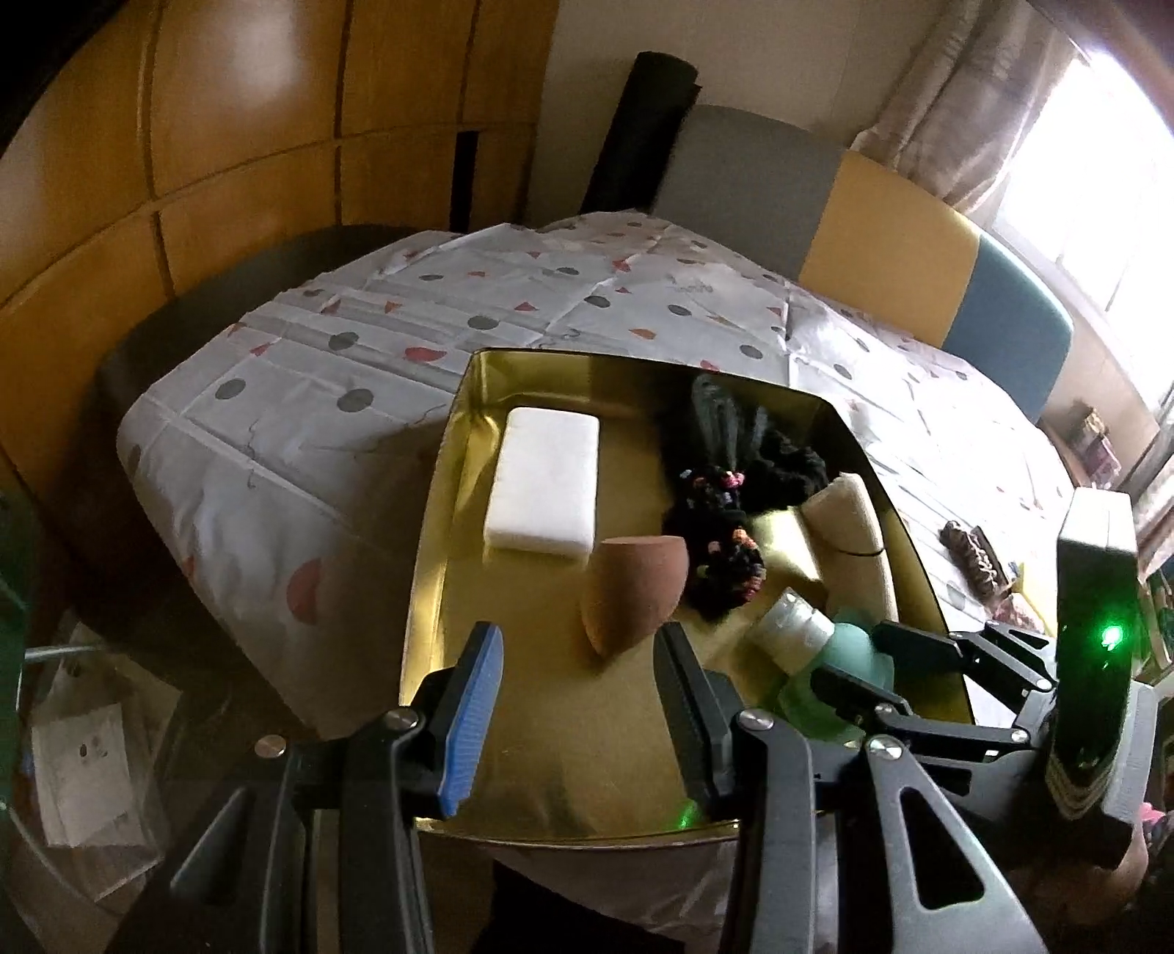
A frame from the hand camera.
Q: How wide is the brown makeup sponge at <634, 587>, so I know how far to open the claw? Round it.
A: Roughly 5 cm
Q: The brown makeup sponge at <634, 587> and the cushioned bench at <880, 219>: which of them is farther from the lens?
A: The cushioned bench
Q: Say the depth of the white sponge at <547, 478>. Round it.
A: Roughly 25 cm
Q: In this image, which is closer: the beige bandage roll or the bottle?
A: The bottle
